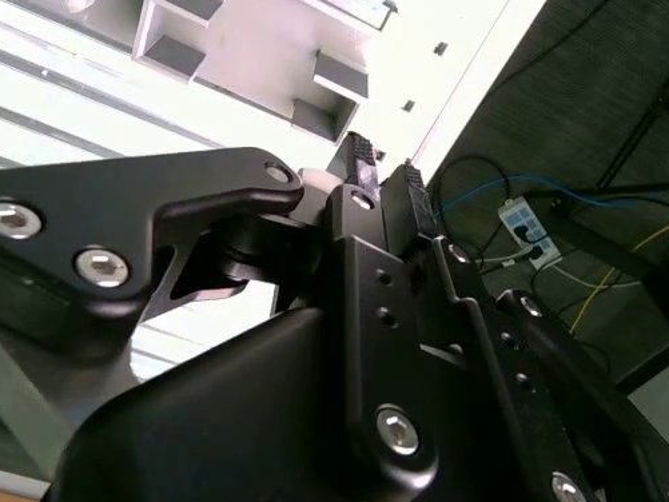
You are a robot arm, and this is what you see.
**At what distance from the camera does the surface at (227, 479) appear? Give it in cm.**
approx. 5.9 cm

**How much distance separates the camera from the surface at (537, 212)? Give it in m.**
approx. 1.350 m

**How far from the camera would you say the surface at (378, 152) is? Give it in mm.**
approx. 372 mm

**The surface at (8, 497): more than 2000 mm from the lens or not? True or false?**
false

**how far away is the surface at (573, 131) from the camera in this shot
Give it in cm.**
approx. 122.5 cm

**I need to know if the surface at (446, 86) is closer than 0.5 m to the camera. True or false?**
true

